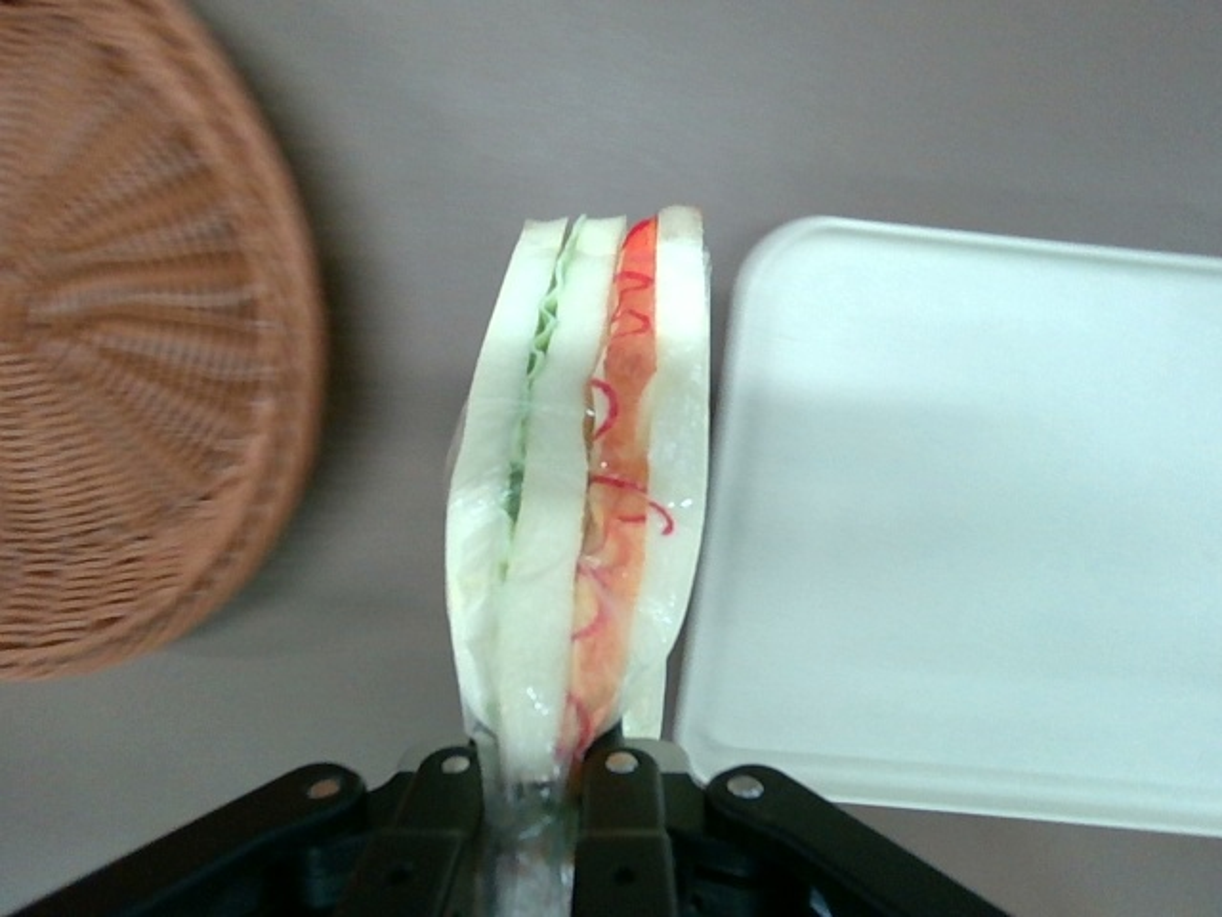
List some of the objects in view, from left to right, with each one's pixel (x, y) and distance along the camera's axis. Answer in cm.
brown wicker basket: [161, 312], 29.2 cm
white plastic tray: [963, 553], 33.3 cm

